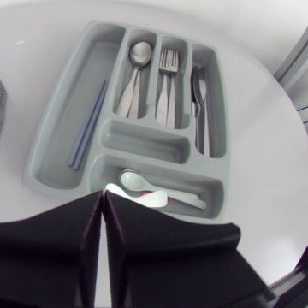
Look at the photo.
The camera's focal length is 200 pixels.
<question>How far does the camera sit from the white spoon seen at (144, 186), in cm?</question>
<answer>27.4 cm</answer>
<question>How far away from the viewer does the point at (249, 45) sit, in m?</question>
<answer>0.638 m</answer>
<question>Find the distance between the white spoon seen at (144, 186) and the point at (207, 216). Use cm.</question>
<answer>10.2 cm</answer>
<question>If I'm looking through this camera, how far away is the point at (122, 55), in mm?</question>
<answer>303 mm</answer>
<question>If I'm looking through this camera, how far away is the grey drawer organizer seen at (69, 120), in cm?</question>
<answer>29.3 cm</answer>
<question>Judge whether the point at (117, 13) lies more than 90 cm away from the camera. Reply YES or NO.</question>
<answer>NO</answer>
